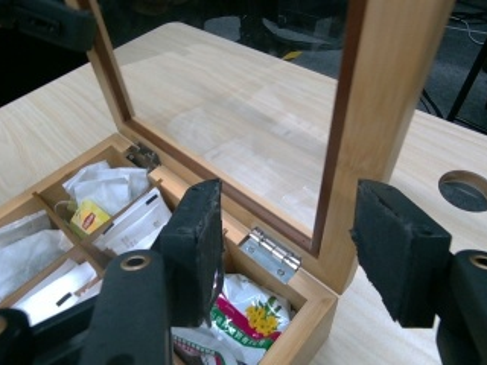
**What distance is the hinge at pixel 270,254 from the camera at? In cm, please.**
About 20.0 cm.

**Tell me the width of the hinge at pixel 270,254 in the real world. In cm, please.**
1.6 cm, roughly.

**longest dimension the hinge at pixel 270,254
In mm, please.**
38 mm, roughly.

